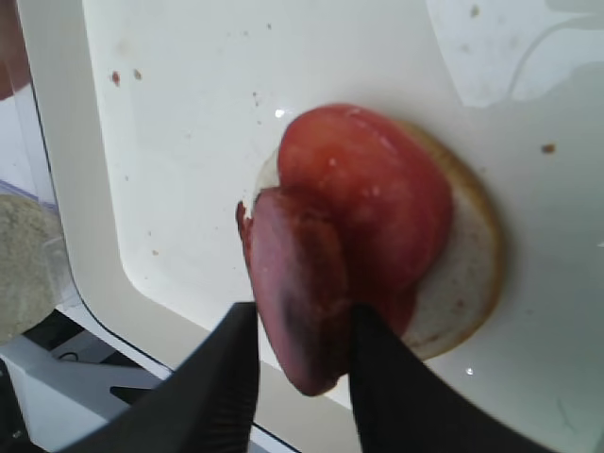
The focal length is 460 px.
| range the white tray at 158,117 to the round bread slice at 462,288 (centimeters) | 14.2 |
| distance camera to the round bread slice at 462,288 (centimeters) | 13.5 |
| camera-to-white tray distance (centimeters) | 20.0 |
